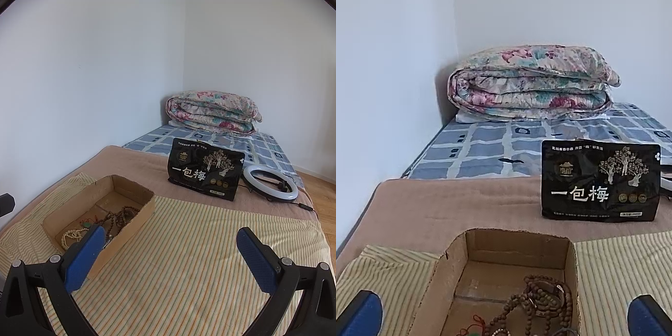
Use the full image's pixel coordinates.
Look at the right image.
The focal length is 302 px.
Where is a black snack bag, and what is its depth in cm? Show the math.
Position in the image: (601, 183)
Endpoints: (598, 221), (602, 141)
Span in pixels = √((602 − 598)² + (221 − 141)²) = 80 px
Physical span ≈ 15.2 cm
Depth = focal length × physical span ÷ span in pixels = 302 × 15.2 ÷ 80 = 57.4 cm
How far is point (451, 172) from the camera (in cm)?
82.3
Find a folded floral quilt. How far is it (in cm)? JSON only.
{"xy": [532, 80], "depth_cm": 118.1}
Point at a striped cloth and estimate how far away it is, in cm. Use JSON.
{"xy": [647, 287], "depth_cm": 40.4}
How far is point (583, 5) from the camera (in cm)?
136.2
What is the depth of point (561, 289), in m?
0.39
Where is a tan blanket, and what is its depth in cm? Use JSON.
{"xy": [452, 209], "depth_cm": 62.8}
